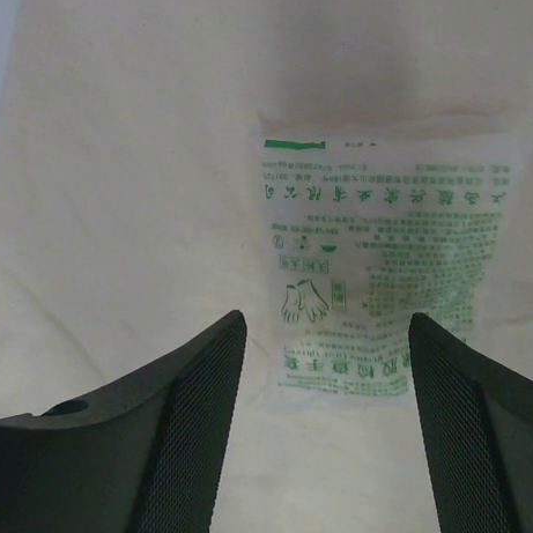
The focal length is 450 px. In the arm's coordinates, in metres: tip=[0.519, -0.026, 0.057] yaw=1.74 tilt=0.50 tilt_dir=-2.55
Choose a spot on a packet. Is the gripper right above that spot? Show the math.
Packet: pixel (386, 267)
Spot straight below the gripper: (331, 310)
Gap right in the image ≈ 0.017 m
Gap up in the image ≈ 0.018 m
Image right, in the arm's axes = (cos(yaw), sin(yaw)) = (cos(1.74), sin(1.74)) = (-0.168, 0.986)
Image up, in the arm's axes = (-sin(yaw), cos(yaw)) = (-0.986, -0.168)
Move = gap right × image right + gap up × image up = 0.017 × (-0.168, 0.986) + 0.018 × (-0.986, -0.168) = (-0.021, 0.014) m
New position = tip + move = (0.519, -0.026) + (-0.021, 0.014) = (0.498, -0.012) m
Distance to move = √((-0.021)² + 0.014²) = 0.025 m
Lined up (within 0.02 m)? 0.025 ≥ 0.02, so no
